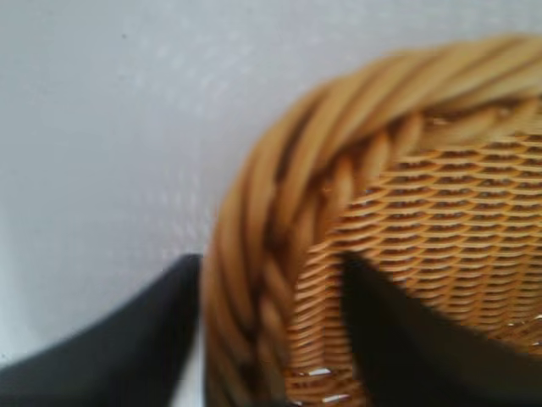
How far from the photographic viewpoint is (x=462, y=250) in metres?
0.187

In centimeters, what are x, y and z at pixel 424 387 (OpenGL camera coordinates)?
(2.3, -3.1, -6.9)

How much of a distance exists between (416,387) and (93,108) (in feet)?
0.377

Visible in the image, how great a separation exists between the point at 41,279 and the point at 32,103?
0.060 meters

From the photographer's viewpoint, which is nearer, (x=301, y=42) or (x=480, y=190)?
(x=301, y=42)

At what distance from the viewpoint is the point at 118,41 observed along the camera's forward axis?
5.05 inches

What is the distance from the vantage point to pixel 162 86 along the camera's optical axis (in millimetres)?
137

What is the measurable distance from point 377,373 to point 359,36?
107 millimetres

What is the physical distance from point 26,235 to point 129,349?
0.092 m

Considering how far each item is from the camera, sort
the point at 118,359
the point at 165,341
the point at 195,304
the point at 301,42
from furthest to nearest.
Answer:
the point at 301,42 > the point at 195,304 > the point at 165,341 > the point at 118,359

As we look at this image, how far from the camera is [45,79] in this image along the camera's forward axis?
0.127 metres

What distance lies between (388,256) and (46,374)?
13.8cm

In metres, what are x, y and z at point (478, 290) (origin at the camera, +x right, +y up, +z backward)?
(0.091, -0.044, -0.198)

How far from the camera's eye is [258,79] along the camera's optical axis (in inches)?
5.72

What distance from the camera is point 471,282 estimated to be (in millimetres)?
196

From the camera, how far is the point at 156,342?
0.086m

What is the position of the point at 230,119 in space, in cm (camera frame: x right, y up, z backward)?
(-1.5, 2.5, -14.8)

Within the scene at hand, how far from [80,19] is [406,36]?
0.347 feet

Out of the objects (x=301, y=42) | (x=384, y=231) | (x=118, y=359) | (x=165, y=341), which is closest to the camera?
(x=118, y=359)

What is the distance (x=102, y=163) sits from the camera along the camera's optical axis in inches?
5.55

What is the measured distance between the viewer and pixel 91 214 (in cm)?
14.7

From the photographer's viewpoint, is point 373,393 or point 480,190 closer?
point 373,393

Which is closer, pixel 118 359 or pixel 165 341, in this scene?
pixel 118 359
